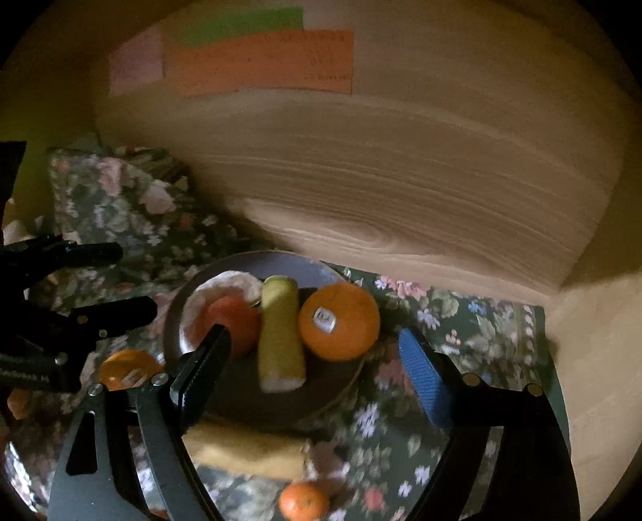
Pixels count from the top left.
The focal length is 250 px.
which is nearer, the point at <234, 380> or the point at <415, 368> The point at <415, 368>
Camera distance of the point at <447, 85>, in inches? Approx. 5.6 inches
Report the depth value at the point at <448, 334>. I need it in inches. Approx. 9.0 inches
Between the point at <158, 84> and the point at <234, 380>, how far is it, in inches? Approx. 14.1 inches
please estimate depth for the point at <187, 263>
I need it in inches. Approx. 11.0 inches
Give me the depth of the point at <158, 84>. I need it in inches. Approx. 8.2 inches
